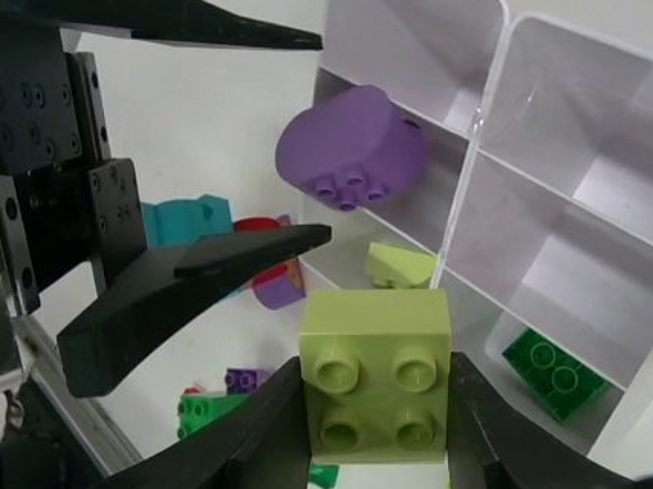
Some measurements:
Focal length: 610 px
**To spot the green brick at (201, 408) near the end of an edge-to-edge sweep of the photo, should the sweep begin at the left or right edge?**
right

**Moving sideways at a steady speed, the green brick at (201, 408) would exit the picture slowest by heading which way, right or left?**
right

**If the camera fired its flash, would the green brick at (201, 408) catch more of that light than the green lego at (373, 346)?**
no

